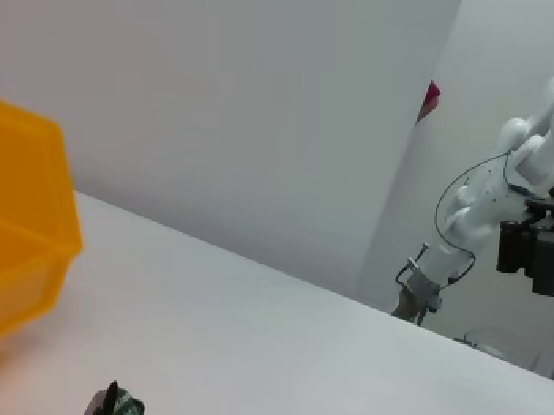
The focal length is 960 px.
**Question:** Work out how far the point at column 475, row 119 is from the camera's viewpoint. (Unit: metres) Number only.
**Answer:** 2.401

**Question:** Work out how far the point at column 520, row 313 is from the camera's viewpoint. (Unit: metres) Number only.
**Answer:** 2.353

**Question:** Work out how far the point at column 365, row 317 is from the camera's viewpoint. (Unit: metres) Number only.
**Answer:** 0.788

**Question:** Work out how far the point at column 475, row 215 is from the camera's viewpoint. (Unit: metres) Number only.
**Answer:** 1.911

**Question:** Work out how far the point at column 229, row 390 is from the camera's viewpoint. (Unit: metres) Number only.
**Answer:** 0.575

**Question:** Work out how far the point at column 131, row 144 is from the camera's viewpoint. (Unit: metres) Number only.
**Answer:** 0.880

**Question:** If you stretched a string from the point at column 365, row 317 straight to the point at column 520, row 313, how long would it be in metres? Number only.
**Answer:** 1.658

